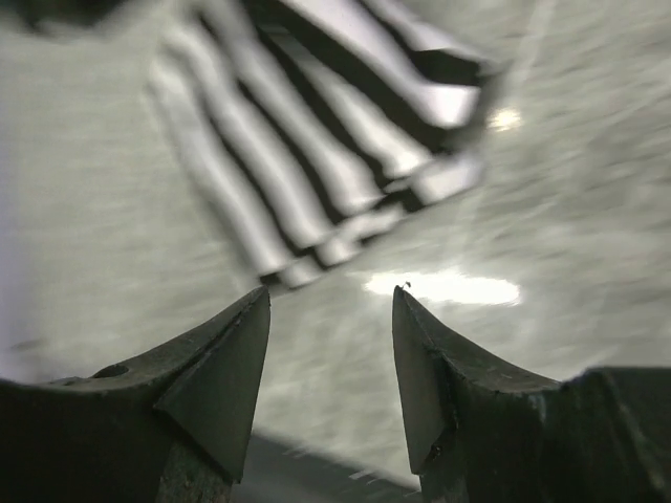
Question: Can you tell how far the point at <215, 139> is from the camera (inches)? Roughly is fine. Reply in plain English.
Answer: The point at <215, 139> appears at a camera distance of 12 inches.

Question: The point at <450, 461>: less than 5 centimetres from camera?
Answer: Nope

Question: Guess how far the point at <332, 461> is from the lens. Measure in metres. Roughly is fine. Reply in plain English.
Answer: Along the camera's viewing axis, the point at <332, 461> is 0.32 metres out.

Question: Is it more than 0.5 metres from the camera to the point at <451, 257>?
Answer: Nope

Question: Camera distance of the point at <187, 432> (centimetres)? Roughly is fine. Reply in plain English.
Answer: Looking through the camera, the point at <187, 432> is about 7 centimetres away.

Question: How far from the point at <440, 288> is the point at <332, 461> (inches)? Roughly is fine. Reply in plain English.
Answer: The 3D distance between the point at <332, 461> and the point at <440, 288> comes to 7 inches.

